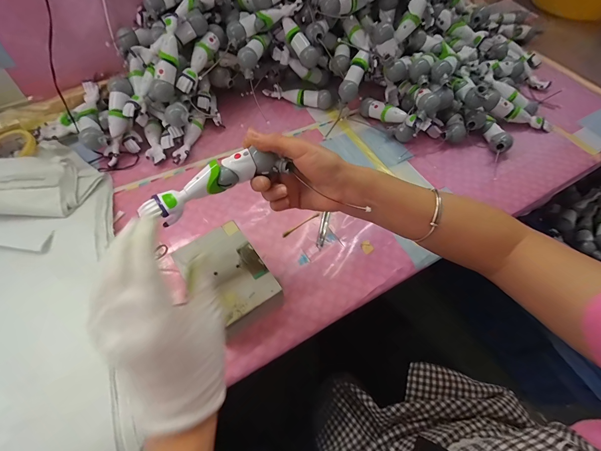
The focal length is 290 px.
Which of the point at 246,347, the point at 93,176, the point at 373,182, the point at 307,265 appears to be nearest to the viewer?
the point at 373,182

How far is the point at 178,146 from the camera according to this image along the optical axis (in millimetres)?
537

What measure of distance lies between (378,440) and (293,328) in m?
0.236

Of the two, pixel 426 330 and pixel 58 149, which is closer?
pixel 58 149

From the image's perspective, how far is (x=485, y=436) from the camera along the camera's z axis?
0.380 meters

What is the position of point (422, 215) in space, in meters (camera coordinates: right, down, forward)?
(0.128, -0.010, 0.310)

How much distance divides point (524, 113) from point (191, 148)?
0.653 meters

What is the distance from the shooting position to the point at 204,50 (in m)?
0.522

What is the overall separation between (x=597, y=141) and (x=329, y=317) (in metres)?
0.673

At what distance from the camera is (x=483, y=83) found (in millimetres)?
587

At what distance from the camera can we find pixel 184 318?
0.683 ft

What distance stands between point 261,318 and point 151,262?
21.5cm

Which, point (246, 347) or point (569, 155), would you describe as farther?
point (569, 155)

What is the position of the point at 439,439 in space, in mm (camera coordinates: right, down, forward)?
(188, 290, 398)

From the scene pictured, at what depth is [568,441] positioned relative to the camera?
219 mm

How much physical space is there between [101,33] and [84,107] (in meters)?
0.140

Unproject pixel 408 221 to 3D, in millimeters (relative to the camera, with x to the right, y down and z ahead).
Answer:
(116, -4, 317)

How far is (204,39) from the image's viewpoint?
1.736 ft

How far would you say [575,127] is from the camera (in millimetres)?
632

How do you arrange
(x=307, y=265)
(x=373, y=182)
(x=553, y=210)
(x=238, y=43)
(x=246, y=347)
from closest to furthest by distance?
1. (x=373, y=182)
2. (x=246, y=347)
3. (x=307, y=265)
4. (x=238, y=43)
5. (x=553, y=210)

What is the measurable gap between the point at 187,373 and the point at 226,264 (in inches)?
7.14

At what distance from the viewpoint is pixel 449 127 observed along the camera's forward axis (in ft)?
1.818

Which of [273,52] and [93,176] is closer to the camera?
[93,176]
